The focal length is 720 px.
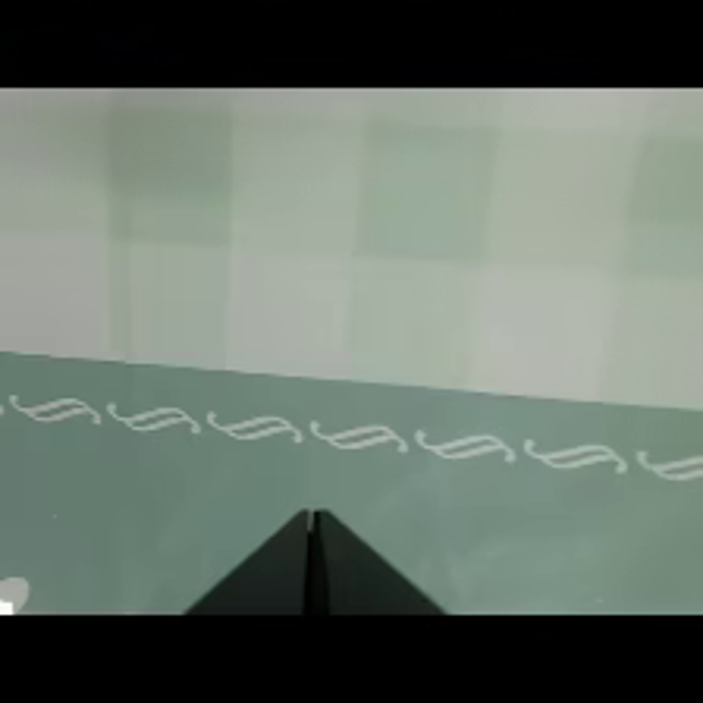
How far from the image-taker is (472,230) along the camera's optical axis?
0.752 feet

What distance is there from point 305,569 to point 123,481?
122 millimetres

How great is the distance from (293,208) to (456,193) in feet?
0.171

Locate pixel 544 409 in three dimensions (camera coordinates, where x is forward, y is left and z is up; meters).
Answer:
(0.243, -0.081, -0.006)

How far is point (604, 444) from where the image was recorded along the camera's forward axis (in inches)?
9.60

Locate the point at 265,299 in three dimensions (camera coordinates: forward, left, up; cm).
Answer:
(24.3, 1.4, 3.1)

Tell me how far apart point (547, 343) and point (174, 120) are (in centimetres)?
14.1

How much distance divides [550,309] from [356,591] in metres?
0.133

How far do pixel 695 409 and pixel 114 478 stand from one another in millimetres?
204

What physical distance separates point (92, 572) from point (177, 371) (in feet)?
0.297

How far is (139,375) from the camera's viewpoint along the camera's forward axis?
0.837ft

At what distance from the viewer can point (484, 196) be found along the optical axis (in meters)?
0.226

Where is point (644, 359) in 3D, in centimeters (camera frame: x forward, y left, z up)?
(23.5, -11.1, 1.0)

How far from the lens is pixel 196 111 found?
9.00 inches

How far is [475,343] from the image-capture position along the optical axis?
240 millimetres

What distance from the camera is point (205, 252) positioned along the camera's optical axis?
240mm

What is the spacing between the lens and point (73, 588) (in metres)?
0.283

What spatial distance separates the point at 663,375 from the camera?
23.6 cm
